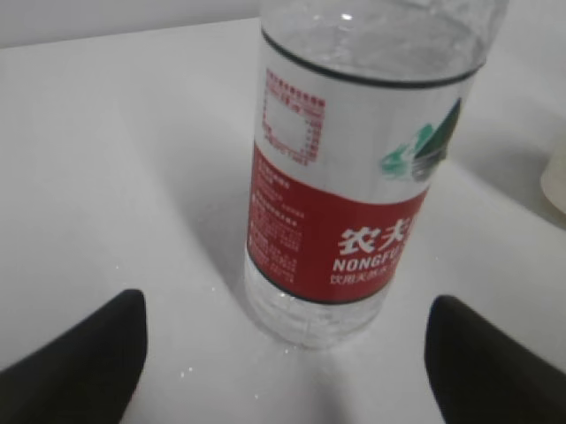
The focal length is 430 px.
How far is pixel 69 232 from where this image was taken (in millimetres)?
218

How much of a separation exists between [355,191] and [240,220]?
5.01 inches

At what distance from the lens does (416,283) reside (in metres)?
0.24

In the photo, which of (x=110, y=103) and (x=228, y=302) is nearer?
(x=228, y=302)

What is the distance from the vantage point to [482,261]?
0.856 ft

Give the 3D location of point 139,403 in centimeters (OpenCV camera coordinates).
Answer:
(-5.6, 7.7, 16.7)

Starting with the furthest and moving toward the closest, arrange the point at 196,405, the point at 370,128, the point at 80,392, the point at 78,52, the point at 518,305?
1. the point at 78,52
2. the point at 518,305
3. the point at 196,405
4. the point at 370,128
5. the point at 80,392

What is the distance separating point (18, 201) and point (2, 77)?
0.429 feet

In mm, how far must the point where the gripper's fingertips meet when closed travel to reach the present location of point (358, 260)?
42

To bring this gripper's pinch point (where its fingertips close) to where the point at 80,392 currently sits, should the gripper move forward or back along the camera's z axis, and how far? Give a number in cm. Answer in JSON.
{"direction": "back", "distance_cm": 3.7}

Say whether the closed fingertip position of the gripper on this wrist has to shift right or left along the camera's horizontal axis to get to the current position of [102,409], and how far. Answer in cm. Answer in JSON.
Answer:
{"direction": "left", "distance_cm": 4.1}

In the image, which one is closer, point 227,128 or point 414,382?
point 414,382

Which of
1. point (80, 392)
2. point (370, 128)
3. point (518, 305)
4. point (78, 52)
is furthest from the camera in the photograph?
point (78, 52)

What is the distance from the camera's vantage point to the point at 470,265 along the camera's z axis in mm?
257

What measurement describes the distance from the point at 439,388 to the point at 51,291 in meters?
0.16

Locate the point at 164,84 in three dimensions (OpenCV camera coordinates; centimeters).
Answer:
(-9.6, -9.2, 34.4)

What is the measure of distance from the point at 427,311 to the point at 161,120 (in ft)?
0.70

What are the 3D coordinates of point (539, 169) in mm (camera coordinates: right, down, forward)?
(199, -25, 345)

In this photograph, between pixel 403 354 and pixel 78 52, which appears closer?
pixel 403 354

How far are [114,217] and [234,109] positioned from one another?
13.9cm

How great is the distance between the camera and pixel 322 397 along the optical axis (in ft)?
0.60

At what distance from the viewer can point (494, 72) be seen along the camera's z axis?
473 mm

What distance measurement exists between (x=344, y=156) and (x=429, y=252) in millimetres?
156

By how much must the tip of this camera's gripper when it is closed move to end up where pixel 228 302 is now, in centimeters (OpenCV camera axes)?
(-2.9, 1.6, 8.7)

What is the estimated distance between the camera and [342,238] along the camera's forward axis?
0.475 ft

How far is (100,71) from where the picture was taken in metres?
0.34

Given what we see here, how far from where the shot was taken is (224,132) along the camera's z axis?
30.9 centimetres
